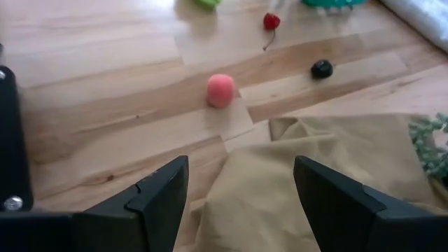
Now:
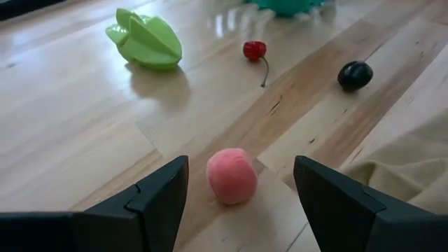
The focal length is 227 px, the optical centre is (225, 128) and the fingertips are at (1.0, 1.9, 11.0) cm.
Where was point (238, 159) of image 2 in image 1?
[228, 82]
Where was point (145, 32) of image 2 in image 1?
out of view
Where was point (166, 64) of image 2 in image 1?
[206, 2]
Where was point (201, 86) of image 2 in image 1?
[226, 30]
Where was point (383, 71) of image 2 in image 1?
[343, 76]
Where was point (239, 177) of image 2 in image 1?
[223, 91]
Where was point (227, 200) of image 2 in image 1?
[211, 101]
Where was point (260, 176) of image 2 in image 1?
[235, 99]
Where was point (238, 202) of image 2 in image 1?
[217, 105]
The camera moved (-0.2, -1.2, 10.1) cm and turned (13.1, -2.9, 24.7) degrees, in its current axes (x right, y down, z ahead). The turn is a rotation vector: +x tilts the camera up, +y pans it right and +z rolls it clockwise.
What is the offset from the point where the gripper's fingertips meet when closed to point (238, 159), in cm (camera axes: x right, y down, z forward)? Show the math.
In image 1: (228, 82)
Lens distortion: small
Corrected for the turn = (228, 82) rotated by (-13.1, 2.9, -24.7) degrees = (231, 133)
Disparity in y = 133 - 159 = -26 px
Pixels from centre = 133 - 128 = 5 px
Depth = (focal length × move down - pixels from centre × move ahead) / disparity = (227 × (-1.2) - 5 × 10.1) / (-26) = (-272.4 - 50.5) / (-26) = -322.9 / (-26) = 12.4 cm
Right of the camera = (x - centre x) × depth / focal length = (238 - 225) × 12.4 / 227 = 0.7 cm
Down from the camera = (y - centre y) × depth / focal length = (159 - 128) × 12.4 / 227 = 1.7 cm
From the fingertips = (right, down, depth) - fingertips = (0.7, 1.7, 12.4) - (1.0, 1.9, 11.0) = (-0.3, -0.2, 1.4) cm
Between the fingers? maybe
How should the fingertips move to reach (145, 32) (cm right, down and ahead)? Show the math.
In image 1: out of view, so can't triangulate
Depth ≈ 19.2 cm
Right of the camera = (x - centre x) × depth / focal length = (145 - 225) × 19.2 / 227 = -6.8 cm
Down from the camera = (y - centre y) × depth / focal length = (32 - 128) × 19.2 / 227 = -8.1 cm
From the fingertips = (right, down, depth) - fingertips = (-6.8, -8.1, 19.2) - (1.0, 1.9, 11.0) = (-7.8, -10.0, 8.2) cm
Between the fingers? no
